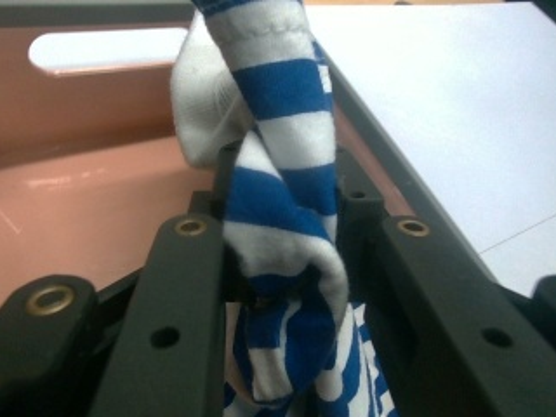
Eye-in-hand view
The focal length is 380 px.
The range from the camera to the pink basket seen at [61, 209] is 20.5 cm.
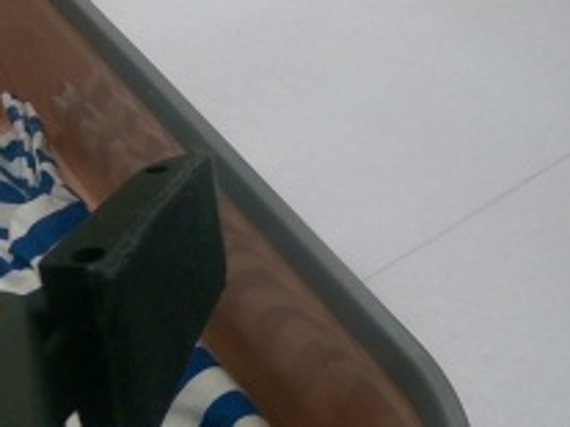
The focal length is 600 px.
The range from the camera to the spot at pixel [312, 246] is 13.4 cm.
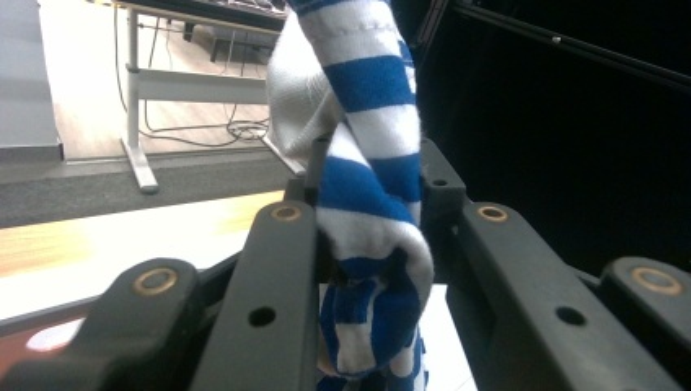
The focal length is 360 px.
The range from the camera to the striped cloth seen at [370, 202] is 7.9 cm.
